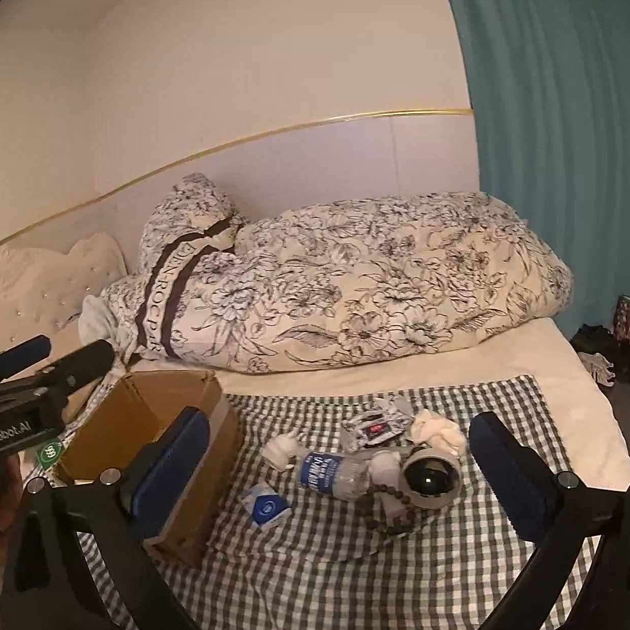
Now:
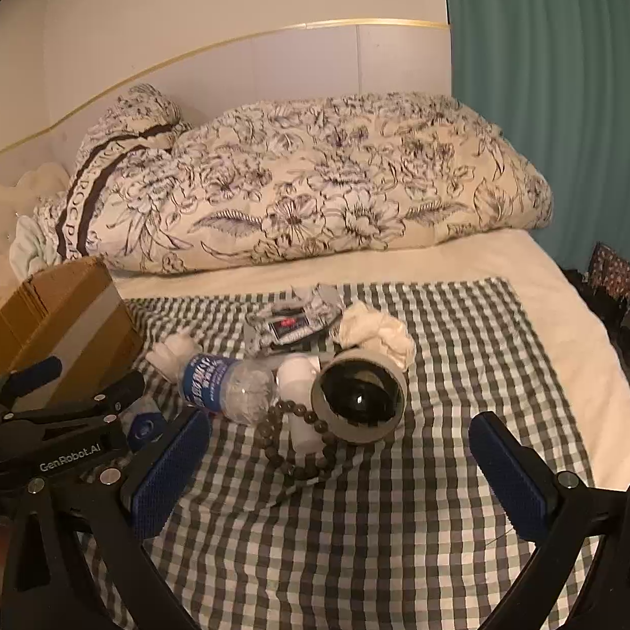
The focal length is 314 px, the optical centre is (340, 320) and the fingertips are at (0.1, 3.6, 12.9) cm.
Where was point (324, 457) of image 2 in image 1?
[407, 519]
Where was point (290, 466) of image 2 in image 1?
[384, 526]
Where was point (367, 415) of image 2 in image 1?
[434, 490]
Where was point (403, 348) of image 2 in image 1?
[457, 442]
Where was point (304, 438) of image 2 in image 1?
[394, 509]
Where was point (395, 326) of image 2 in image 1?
[451, 426]
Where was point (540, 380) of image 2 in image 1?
[553, 456]
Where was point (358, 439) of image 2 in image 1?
[430, 506]
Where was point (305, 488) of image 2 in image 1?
[395, 540]
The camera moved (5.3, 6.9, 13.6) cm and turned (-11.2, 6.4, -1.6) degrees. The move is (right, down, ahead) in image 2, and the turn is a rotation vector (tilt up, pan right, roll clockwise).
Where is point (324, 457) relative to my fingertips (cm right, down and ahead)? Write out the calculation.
Match in image 1: (407, 519)
Lens distortion: too large to triangulate
Depth by eye: about 26.2 cm
Right of the camera: about -1.4 cm
Down from the camera: about 12.2 cm
Offset = (right, down, depth) - fingertips = (-1.4, 12.2, 26.2) - (0.1, 3.6, 12.9) = (-1.5, 8.6, 13.3) cm
Between the fingers? no
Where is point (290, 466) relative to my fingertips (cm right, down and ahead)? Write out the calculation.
Match in image 1: (384, 526)
Lens distortion: too large to triangulate
Depth by eye: about 25.5 cm
Right of the camera: about -4.5 cm
Down from the camera: about 13.0 cm
Offset = (right, down, depth) - fingertips = (-4.5, 13.0, 25.5) - (0.1, 3.6, 12.9) = (-4.6, 9.4, 12.6) cm
Between the fingers? no
